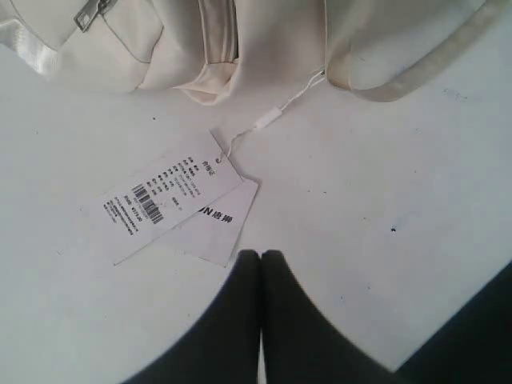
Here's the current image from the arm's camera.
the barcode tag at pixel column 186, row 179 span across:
5 cm
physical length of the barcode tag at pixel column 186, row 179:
10 cm
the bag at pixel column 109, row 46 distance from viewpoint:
24 cm
